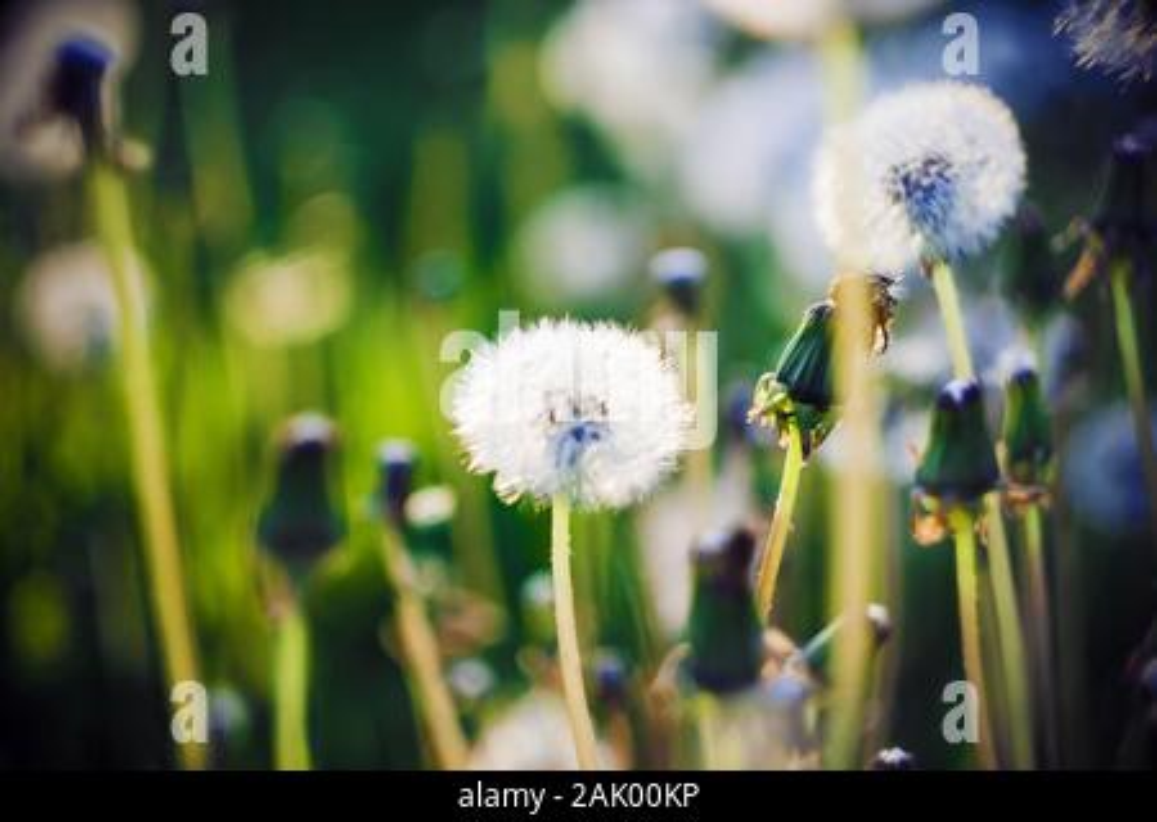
What gripper opening do I need for the fluffy dandelion puff at x=572, y=414?
A. 0.042 meters B. 0.023 meters C. 0.012 meters D. 0.007 meters
Answer: A
Could you tell me whether the green flower bud at x=723, y=615 would fit into a gap 0.024 meters wide?
A. No B. Yes
Answer: B
Looking at the picture, what's the actual width of the unopened dandelion bud at x=302, y=494 (m)?
Answer: 0.012 meters
how big is the unopened dandelion bud at x=302, y=494 lengthwise
A. 0.029 meters B. 0.057 meters C. 0.112 meters
Answer: A
I need the length of the green flower bud at x=723, y=615.
A. 0.028 meters B. 0.061 meters C. 0.041 meters
Answer: A
